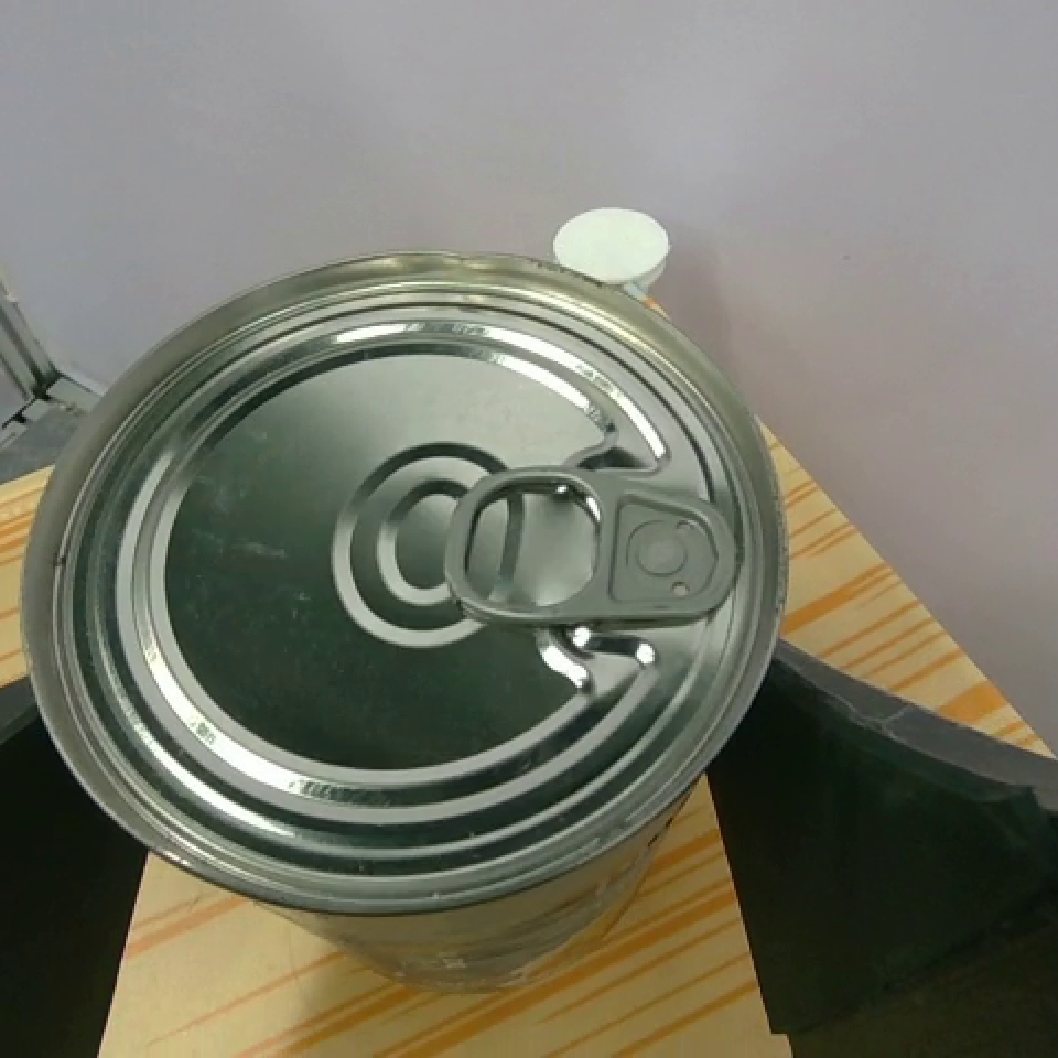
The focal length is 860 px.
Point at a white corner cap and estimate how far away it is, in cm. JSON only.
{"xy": [616, 247], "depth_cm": 26.9}
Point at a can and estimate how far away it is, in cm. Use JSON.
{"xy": [406, 583], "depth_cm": 9.3}
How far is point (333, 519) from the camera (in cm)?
9.7
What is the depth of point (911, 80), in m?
0.229
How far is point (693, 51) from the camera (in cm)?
25.5
